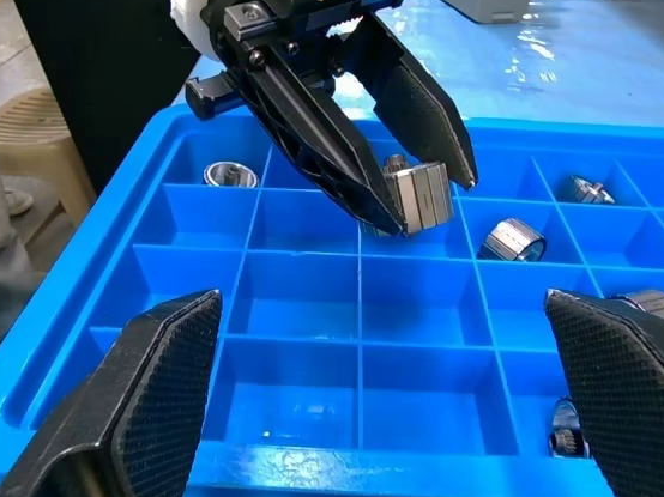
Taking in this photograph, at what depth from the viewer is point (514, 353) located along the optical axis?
0.606 feet

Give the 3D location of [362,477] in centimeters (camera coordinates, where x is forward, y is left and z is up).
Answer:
(12.9, -0.8, -6.3)

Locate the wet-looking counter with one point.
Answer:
(575, 37)

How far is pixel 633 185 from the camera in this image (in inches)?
10.53

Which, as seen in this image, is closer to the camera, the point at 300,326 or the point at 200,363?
the point at 200,363

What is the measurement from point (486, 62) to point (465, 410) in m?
0.414

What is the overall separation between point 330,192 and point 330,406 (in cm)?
9.4

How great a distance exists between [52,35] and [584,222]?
943 millimetres

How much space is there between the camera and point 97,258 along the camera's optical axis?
7.62 inches

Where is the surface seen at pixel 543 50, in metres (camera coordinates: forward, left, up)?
(0.532, -0.239, 0.223)

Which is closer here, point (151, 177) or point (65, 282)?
point (65, 282)

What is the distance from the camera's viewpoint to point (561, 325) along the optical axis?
97 millimetres

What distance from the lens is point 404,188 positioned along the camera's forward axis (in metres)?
0.147

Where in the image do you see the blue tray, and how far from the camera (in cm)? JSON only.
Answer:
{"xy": [311, 455], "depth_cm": 13.3}

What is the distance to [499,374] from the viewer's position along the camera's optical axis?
0.586 ft

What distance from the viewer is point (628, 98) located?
44.6 centimetres

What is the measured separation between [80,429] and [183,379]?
2.2cm

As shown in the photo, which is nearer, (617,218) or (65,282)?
(65,282)

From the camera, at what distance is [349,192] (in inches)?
5.81
